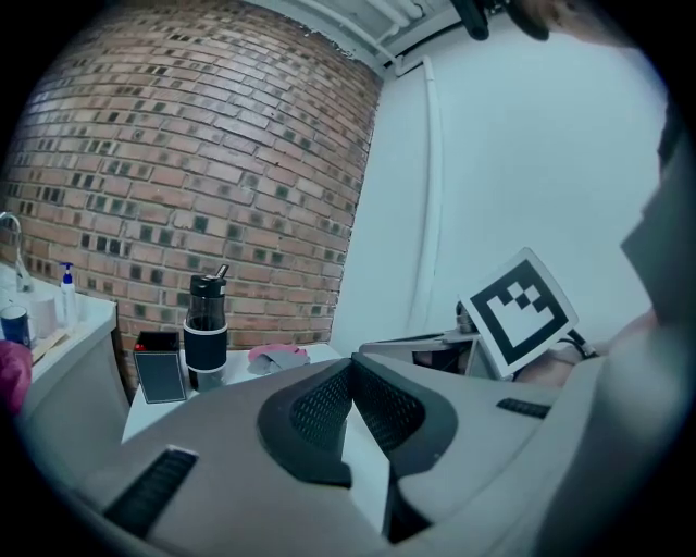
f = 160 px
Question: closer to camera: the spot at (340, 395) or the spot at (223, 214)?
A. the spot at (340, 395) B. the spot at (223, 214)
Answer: A. the spot at (340, 395)

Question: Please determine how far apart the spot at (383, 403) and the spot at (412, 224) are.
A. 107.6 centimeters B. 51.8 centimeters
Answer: B. 51.8 centimeters

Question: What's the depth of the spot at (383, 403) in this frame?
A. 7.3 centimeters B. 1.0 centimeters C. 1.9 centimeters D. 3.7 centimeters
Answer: A. 7.3 centimeters

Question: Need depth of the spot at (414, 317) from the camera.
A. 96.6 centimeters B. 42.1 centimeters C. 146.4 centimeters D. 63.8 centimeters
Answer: B. 42.1 centimeters

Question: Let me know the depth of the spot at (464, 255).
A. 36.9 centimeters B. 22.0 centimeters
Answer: A. 36.9 centimeters

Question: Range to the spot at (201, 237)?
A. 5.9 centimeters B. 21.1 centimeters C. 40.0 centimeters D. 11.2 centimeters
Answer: C. 40.0 centimeters

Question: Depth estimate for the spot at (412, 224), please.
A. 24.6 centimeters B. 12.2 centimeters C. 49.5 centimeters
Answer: C. 49.5 centimeters

